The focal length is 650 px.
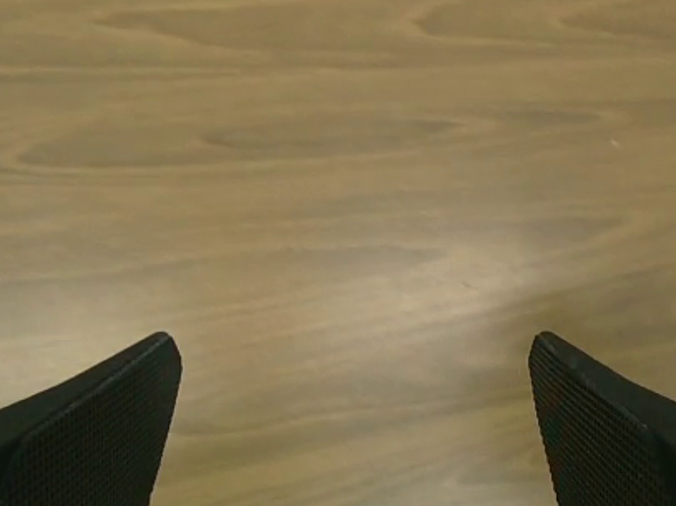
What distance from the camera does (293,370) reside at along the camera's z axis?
352 millimetres

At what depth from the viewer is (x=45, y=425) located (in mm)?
95

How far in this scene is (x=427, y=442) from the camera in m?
0.359

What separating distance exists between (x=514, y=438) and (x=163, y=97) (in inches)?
10.98

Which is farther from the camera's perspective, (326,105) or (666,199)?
(666,199)

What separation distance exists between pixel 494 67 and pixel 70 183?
0.268 m

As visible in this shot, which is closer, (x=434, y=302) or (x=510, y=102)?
(x=434, y=302)

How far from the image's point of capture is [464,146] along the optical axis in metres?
0.405

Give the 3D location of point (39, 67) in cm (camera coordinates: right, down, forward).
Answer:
(-15.9, -9.9, 35.8)

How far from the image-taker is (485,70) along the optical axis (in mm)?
421

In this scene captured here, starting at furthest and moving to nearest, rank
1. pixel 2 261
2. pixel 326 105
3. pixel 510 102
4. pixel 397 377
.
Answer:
pixel 510 102 > pixel 326 105 > pixel 397 377 > pixel 2 261

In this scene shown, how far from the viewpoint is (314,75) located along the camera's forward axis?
393 millimetres

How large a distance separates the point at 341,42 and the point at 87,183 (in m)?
0.171

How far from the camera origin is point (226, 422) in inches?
13.32

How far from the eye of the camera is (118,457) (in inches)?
4.66

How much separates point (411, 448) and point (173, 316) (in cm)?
14.8

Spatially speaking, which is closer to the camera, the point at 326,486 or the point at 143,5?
the point at 326,486

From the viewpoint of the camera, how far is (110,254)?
13.56 inches

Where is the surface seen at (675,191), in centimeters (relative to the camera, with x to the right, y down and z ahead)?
(23.4, -4.3, 43.6)

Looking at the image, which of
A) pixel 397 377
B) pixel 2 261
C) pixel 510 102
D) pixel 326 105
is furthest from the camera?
pixel 510 102

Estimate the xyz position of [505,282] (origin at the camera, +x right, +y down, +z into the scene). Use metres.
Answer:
(0.103, 0.018, 0.391)

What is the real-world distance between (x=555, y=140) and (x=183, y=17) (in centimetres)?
24.3

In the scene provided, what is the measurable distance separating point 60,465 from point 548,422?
9.4cm
